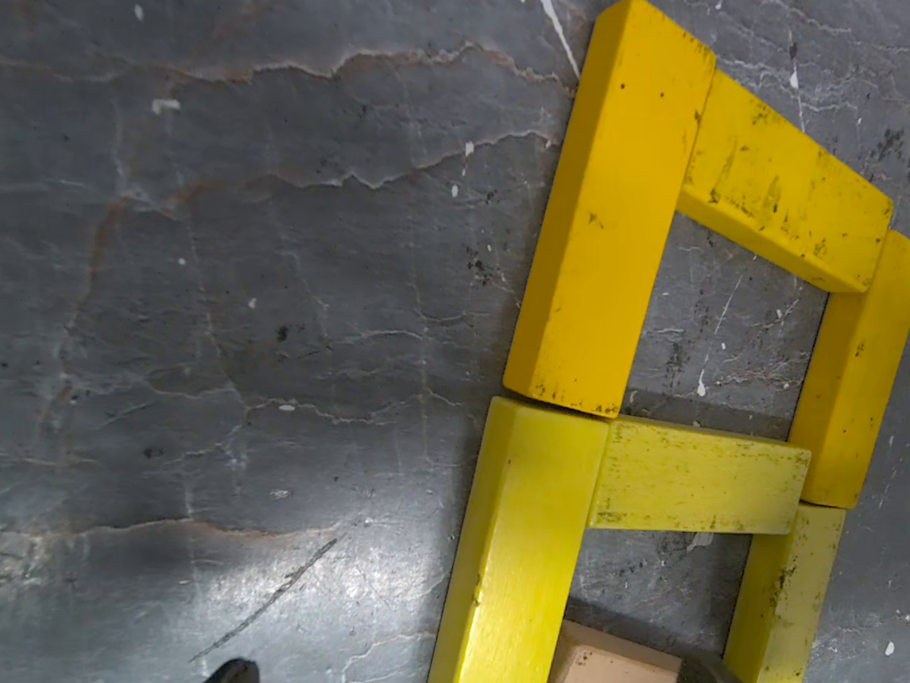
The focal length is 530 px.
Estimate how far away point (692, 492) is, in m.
0.16
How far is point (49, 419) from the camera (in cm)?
10.1
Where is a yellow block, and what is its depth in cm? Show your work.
Position in the image: (649, 69)
Edge pixels: (552, 188), (670, 221)
Size in the image = sqrt((670 - 552)^2 + (221 - 188)^2) = 123 px
Physical size ≈ 3.1 cm
Depth = focal length * physical size / size in the image = 530 * 3.1 / 123 = 13.4 cm
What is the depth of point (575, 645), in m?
0.15
